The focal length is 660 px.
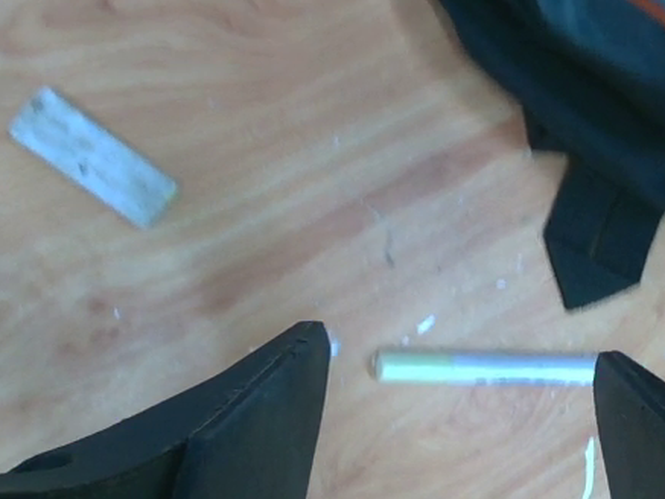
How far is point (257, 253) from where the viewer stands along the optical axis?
267 millimetres

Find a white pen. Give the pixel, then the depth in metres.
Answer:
(487, 365), 0.278 metres

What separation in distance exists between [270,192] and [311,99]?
4.1cm

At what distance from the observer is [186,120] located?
264 millimetres

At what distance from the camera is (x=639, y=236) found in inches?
11.18

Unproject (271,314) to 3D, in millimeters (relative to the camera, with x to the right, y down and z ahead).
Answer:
(-23, 26, 267)

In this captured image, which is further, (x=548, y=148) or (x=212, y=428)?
(x=548, y=148)

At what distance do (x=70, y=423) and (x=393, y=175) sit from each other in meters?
0.153

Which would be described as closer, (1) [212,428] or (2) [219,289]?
(1) [212,428]

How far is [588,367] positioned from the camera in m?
0.285

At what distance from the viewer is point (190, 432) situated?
3.69 inches

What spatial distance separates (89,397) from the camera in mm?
257

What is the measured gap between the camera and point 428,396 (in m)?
0.275

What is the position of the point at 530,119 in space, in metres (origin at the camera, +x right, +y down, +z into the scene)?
(0.086, -0.057, 0.277)

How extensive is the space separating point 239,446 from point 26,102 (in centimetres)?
20.0

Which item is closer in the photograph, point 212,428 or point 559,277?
point 212,428

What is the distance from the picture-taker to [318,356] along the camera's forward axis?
14.8cm

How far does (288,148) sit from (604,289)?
153 millimetres
